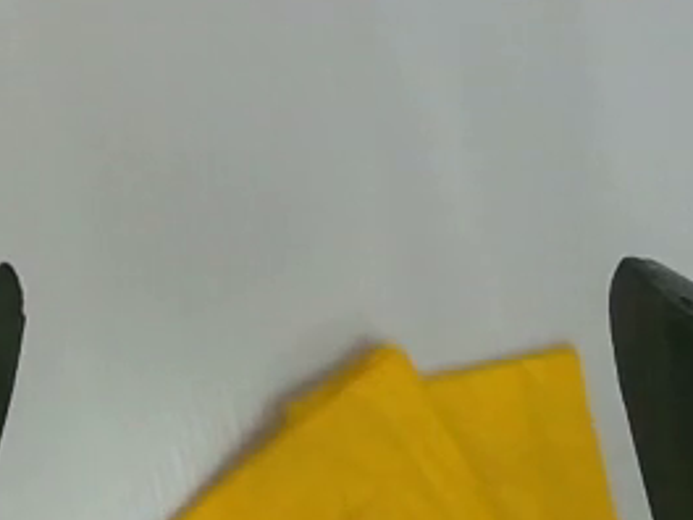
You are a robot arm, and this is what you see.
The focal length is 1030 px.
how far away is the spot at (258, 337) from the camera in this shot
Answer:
46.6 cm
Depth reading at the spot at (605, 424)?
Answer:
55.5 cm
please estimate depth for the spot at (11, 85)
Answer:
43.0 cm
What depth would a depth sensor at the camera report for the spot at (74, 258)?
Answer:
43.2 cm
